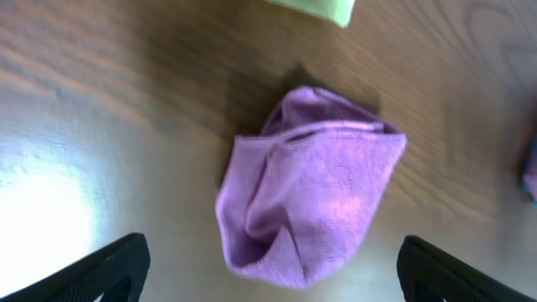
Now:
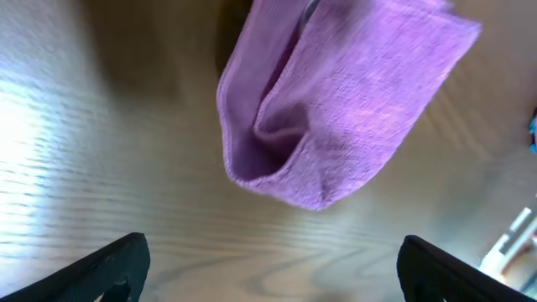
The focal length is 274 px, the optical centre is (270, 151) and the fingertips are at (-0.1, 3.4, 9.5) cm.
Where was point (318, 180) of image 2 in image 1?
[297, 262]
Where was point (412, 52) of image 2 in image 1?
[356, 160]
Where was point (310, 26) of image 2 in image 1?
[271, 163]
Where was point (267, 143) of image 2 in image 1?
[255, 237]
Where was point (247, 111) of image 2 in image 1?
[239, 216]
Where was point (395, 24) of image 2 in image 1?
[338, 144]
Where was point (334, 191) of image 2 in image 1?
[314, 270]
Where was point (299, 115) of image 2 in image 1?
[277, 213]
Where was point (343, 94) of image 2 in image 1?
[310, 194]
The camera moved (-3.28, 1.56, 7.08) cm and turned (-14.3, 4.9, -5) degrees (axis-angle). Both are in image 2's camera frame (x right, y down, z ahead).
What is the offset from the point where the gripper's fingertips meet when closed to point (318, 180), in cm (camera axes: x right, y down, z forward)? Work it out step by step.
Match in image 1: (297, 262)
Lens distortion: small
With the camera's turn undone = (297, 262) rotated by (14.3, -4.9, 5) degrees = (266, 189)
Disparity in x = 266 − 318 = -52 px
Pixels from centre = 266 − 270 = -4 px
Depth = (focal length × move right − pixels from centre × move ahead) ÷ disparity = (274 × (-3.28) − (-4) × 7.08) ÷ (-52) = (-898.72 − (-28.32)) ÷ (-52) = -870.4 ÷ (-52) = 16.7 cm
Right of the camera = (x − centre x) × depth ÷ focal length = (318 − 270) × 16.7 ÷ 274 = 2.9 cm
Down from the camera = (y − centre y) × depth ÷ focal length = (180 − 151) × 16.7 ÷ 274 = 1.8 cm
Offset = (right, down, depth) − fingertips = (2.9, 1.8, 16.7) − (-0.1, 3.4, 9.5) = (3.0, -1.6, 7.2) cm
If I closed now, would that point be between the fingertips? no
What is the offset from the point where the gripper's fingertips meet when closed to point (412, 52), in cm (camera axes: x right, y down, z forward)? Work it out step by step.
Match in image 1: (356, 160)
Lens distortion: small
With the camera's turn undone = (356, 160) rotated by (14.3, -4.9, 5) degrees = (334, 98)
Disparity in x = 334 − 412 = -78 px
Pixels from centre = 334 − 270 = 64 px
Depth = (focal length × move right − pixels from centre × move ahead) ÷ disparity = (274 × (-3.28) − 64 × 7.08) ÷ (-78) = (-898.72 − 453.12) ÷ (-78) = -1351.84 ÷ (-78) = 17.3 cm
Right of the camera = (x − centre x) × depth ÷ focal length = (412 − 270) × 17.3 ÷ 274 = 9.0 cm
Down from the camera = (y − centre y) × depth ÷ focal length = (52 − 151) × 17.3 ÷ 274 = -6.3 cm
Offset = (right, down, depth) − fingertips = (9.0, -6.3, 17.3) − (-0.1, 3.4, 9.5) = (9.1, -9.7, 7.8) cm
If I closed now, would that point be between the fingertips? no
